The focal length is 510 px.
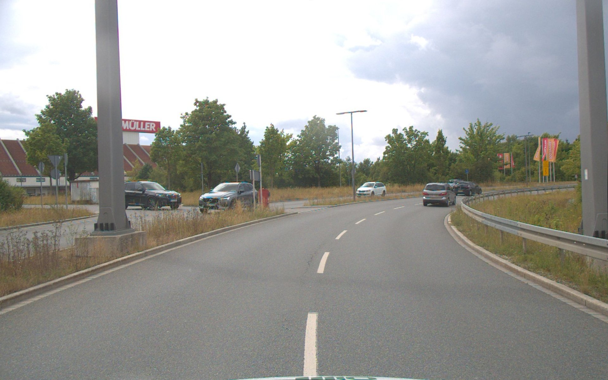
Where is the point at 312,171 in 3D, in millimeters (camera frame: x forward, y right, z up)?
(68411, 408, 1917)

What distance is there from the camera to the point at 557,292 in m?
8.02

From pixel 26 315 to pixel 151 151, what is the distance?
5157cm

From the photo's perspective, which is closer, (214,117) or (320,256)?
(320,256)

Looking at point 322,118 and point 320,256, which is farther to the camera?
point 322,118

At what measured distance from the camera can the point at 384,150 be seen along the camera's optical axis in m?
77.8

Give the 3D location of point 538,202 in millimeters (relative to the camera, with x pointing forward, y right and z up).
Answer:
(40196, 18031, -1132)

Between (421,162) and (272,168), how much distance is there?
84.8 feet

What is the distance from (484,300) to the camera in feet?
23.6

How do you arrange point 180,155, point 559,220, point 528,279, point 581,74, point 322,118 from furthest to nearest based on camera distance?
point 322,118
point 180,155
point 559,220
point 581,74
point 528,279

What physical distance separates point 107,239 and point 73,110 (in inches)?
2062

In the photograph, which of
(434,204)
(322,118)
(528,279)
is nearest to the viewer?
(528,279)

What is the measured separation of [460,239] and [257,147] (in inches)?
2201

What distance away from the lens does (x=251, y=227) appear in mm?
18232

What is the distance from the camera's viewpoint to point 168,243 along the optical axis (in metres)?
12.6

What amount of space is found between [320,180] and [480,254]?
5819 centimetres

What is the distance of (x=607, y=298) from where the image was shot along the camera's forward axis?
6970mm

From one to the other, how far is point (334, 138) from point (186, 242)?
57880 mm

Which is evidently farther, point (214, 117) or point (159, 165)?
point (214, 117)

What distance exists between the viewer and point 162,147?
180ft

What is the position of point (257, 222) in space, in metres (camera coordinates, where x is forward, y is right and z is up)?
(20.40, -2.06, -1.35)

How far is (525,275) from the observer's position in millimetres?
9489

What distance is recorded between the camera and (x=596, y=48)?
10.7 metres
